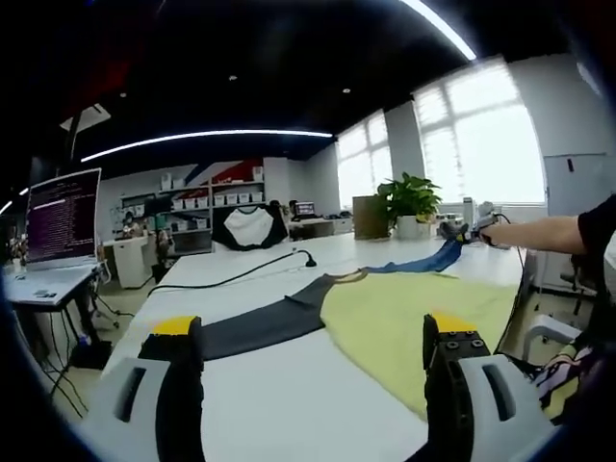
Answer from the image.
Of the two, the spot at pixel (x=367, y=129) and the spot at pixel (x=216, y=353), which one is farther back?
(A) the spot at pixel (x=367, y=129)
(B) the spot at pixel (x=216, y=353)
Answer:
A
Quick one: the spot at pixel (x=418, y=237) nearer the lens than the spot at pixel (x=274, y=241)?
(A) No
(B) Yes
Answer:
B
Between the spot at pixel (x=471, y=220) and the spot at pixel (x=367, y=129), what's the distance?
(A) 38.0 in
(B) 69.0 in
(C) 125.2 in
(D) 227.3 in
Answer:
C
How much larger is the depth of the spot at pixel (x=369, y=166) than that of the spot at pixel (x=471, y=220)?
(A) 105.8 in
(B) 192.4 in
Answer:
A
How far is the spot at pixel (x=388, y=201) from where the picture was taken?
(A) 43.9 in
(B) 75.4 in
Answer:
A
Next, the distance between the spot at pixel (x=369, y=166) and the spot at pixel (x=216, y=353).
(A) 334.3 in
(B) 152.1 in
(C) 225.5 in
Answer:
B
